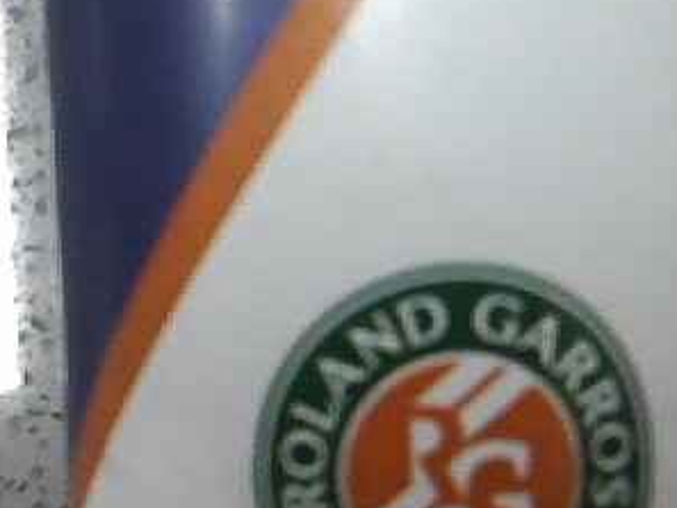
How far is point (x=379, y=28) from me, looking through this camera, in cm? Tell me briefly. That's 7.8 centimetres.
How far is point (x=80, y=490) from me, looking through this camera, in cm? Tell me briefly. That's 9.0 centimetres.
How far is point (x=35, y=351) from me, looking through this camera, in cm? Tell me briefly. That's 18.4 centimetres.
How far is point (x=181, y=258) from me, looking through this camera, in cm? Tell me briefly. That's 8.3 centimetres.
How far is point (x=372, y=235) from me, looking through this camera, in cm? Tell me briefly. That's 7.9 centimetres.
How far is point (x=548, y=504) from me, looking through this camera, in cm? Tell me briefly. That's 8.2 centimetres.
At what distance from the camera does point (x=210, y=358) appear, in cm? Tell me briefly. The camera is 8.3 centimetres from point (x=210, y=358).
